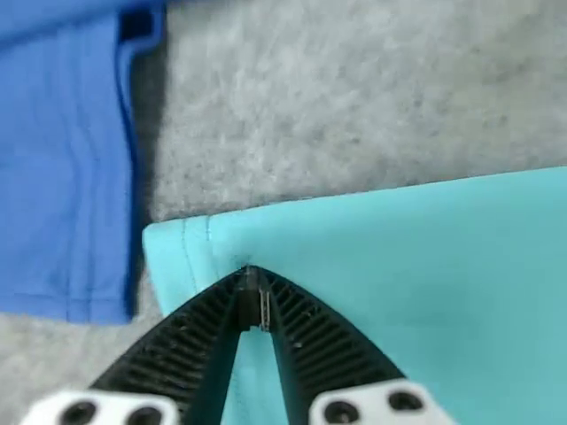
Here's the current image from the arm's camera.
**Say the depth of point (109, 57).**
Around 11cm.

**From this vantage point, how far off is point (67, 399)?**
Around 7cm.

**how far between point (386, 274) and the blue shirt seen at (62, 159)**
Around 10cm.

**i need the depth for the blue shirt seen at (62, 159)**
Around 12cm.

